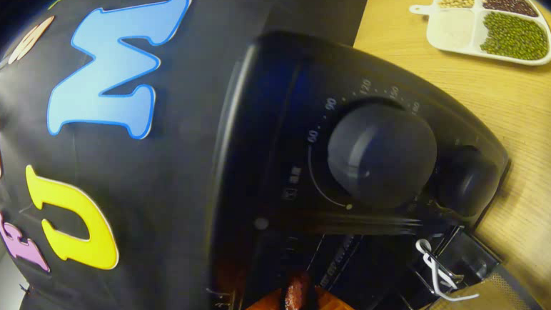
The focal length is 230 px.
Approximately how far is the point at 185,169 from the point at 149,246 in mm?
235

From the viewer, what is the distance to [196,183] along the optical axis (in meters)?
0.395

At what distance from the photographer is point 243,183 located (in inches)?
2.69

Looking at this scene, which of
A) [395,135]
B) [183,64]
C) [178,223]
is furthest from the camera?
[178,223]

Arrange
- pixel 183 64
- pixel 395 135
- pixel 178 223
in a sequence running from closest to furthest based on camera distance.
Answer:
pixel 395 135 → pixel 183 64 → pixel 178 223

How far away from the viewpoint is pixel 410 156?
6.0 centimetres

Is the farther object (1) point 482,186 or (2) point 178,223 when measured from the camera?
(2) point 178,223

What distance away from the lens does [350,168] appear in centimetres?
6.2

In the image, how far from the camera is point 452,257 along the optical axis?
0.109m

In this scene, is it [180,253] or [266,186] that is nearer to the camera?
[266,186]

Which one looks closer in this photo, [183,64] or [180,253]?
[183,64]

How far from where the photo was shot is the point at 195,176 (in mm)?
391

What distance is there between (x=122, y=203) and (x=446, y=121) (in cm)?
50.9

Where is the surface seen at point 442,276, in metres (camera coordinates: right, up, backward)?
(0.102, -0.079, -0.091)

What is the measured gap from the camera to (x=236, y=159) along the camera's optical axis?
6.6 centimetres

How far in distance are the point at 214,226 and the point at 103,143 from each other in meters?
0.423

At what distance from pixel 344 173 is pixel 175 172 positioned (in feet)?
1.245

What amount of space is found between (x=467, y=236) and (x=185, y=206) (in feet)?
1.411

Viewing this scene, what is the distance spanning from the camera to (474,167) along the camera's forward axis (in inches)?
3.02

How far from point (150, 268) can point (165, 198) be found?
242 millimetres

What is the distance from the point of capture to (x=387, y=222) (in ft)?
0.280

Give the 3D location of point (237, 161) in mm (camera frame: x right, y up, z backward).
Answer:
(-11, -2, -66)

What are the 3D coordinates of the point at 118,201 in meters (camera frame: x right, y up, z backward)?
(-0.329, -0.090, -0.382)
